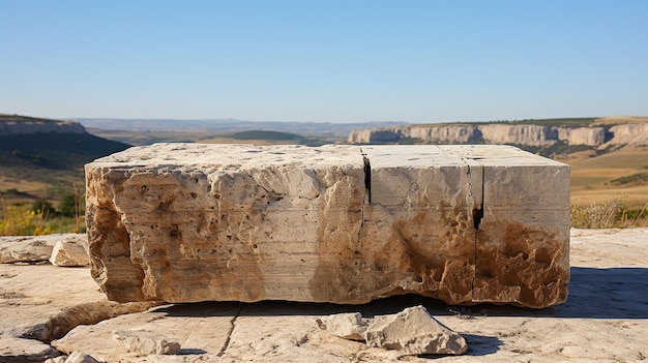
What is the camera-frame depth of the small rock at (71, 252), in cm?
574.2
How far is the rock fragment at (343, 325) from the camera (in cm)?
358.6
